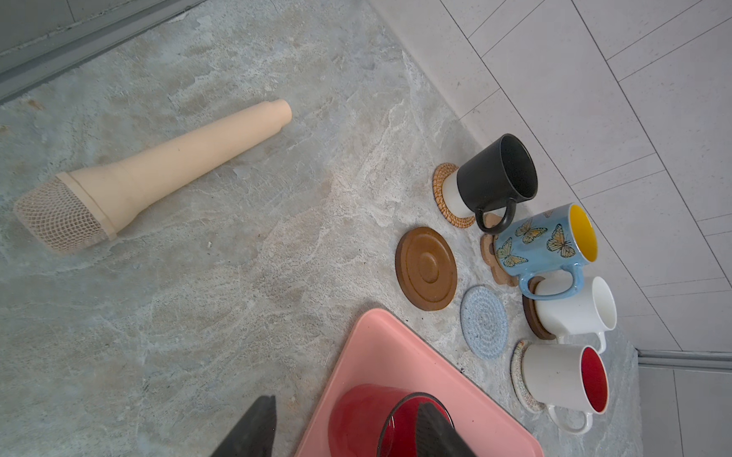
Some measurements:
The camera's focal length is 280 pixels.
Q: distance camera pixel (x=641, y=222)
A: 0.593 m.
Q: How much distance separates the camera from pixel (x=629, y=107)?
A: 0.485 m.
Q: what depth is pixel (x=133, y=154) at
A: 0.238 m.
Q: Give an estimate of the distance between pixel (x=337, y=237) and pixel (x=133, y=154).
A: 0.208 m.
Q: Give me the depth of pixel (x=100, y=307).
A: 0.196 m.
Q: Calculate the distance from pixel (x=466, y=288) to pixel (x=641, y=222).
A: 0.420 m.
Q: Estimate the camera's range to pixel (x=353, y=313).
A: 0.319 m.
